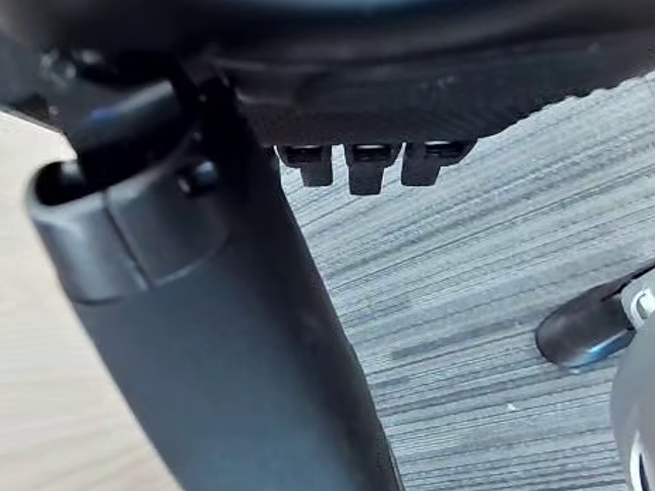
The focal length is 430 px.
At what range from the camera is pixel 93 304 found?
53 mm

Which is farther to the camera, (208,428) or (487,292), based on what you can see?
(487,292)

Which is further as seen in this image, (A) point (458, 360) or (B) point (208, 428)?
(A) point (458, 360)

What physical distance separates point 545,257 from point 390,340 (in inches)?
9.03

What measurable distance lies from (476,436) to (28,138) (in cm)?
63.4

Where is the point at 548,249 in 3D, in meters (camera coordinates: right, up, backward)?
(0.275, -0.005, -0.555)

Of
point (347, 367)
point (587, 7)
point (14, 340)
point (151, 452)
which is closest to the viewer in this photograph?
point (587, 7)

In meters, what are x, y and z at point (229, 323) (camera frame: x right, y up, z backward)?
(-0.013, -0.011, -0.057)

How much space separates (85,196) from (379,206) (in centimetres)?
61.6

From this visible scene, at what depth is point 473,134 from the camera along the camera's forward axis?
2.83 inches

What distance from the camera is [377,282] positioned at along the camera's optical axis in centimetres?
64.2

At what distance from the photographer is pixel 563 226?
0.550 metres

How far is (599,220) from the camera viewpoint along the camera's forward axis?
0.536m

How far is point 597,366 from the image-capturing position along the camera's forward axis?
521 mm

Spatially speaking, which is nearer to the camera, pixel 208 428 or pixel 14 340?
pixel 208 428

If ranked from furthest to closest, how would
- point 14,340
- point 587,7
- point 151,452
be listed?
point 151,452, point 14,340, point 587,7

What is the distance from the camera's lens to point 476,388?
22.50 inches

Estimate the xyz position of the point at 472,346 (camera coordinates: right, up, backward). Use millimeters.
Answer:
(191, -134, -580)

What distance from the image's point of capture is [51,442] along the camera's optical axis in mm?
349

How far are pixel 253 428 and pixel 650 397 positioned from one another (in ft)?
0.766

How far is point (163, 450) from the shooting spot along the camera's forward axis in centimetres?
6.2

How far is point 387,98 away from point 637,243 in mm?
575

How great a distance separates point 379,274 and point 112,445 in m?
0.405
